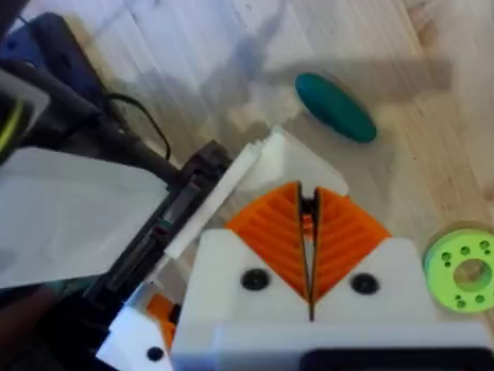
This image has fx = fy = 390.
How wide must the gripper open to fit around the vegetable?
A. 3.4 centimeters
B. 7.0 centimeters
A
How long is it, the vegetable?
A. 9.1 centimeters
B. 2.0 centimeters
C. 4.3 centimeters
A
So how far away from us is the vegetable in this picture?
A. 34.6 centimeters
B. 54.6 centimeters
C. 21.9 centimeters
A
